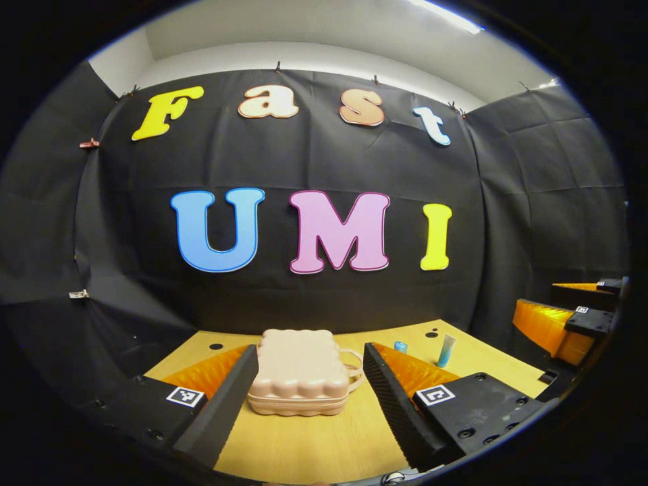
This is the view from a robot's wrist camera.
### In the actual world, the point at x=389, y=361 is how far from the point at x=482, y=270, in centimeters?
109.7

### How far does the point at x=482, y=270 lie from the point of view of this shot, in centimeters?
89.3

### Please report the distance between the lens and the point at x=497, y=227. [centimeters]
83.8

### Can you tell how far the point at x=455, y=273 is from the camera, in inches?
34.2

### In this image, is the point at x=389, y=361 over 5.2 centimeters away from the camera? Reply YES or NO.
YES

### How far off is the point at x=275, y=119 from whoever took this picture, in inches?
27.5

